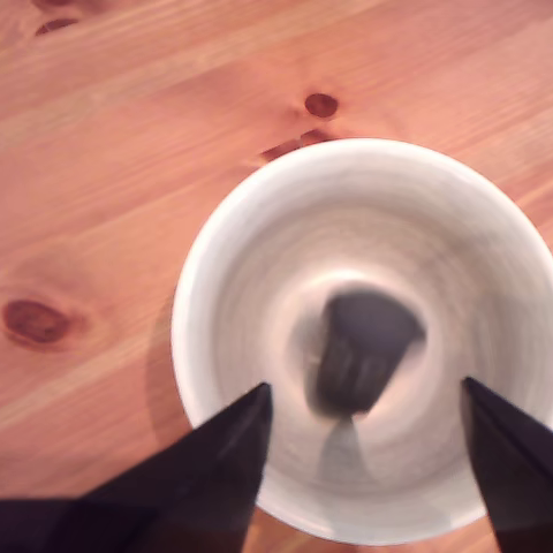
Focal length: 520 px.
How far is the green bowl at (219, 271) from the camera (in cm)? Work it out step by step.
Physical span: about 12.3 cm
Edge pixels: (261, 509), (481, 176)
Apparent span = sqrt((481 - 261)^2 + (509 - 176)^2) = 399 px
Distance = focal length * physical span / apparent span = 520 * 12.3 / 399 = 16.0 cm
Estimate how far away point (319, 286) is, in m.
0.21
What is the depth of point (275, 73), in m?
0.25
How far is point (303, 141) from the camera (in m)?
0.24
